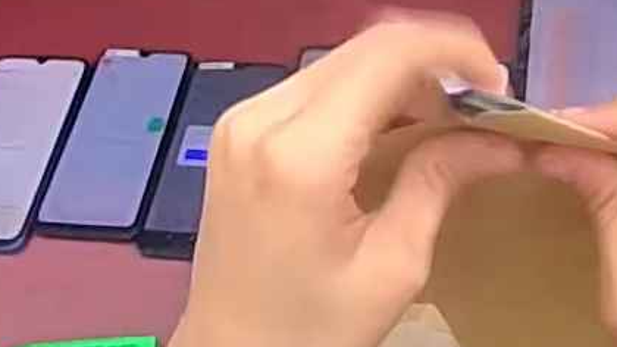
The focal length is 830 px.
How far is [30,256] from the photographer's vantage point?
57.3cm

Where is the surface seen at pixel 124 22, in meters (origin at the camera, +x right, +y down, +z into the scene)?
(-0.151, -0.123, 0.723)

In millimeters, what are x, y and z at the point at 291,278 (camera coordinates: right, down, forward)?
(-4, 26, 204)

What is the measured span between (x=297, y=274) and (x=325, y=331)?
0.063 feet

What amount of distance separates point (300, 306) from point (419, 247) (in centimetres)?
3.4

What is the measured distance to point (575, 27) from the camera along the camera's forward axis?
0.61 metres

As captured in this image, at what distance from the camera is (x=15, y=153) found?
2.023ft

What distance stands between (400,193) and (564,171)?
0.04 meters

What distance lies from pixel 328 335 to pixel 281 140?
53 millimetres

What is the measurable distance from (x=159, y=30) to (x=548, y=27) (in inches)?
12.40

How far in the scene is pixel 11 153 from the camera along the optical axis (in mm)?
618

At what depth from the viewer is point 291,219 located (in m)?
0.20

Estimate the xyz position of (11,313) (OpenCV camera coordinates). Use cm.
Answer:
(-19.1, 9.2, 54.9)

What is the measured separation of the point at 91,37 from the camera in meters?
0.72

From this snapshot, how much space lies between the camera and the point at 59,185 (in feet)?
1.95

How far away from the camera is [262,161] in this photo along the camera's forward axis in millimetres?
201

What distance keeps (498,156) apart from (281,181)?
0.06 m

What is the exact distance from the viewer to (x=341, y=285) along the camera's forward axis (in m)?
0.21
